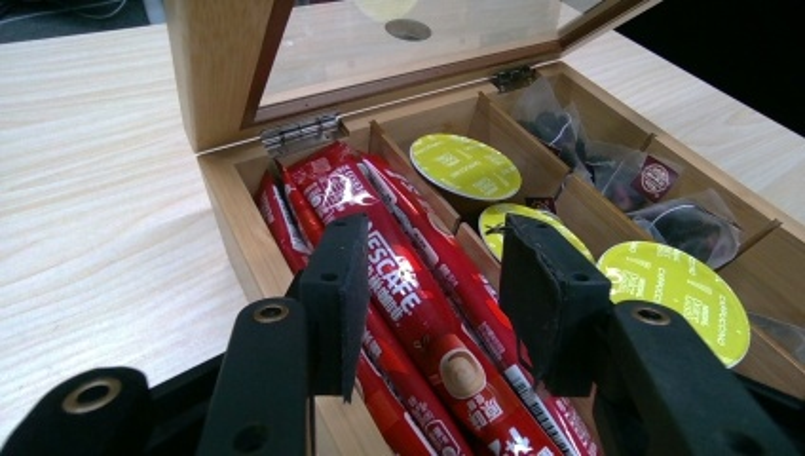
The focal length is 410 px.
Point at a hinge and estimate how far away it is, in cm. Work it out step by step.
Position in the image: (300, 135)
Opposite edges: (264, 145), (339, 125)
Apparent span = √((339 − 264)² + (145 − 125)²) = 78 px
Real span ≈ 3.6 cm
Distance from the camera = focal length × real span / apparent span = 410 × 3.6 / 78 = 18.9 cm
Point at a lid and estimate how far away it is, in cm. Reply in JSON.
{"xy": [431, 48], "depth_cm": 18.9}
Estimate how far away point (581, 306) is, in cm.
7.3
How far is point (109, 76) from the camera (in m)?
0.318
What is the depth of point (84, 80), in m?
0.311
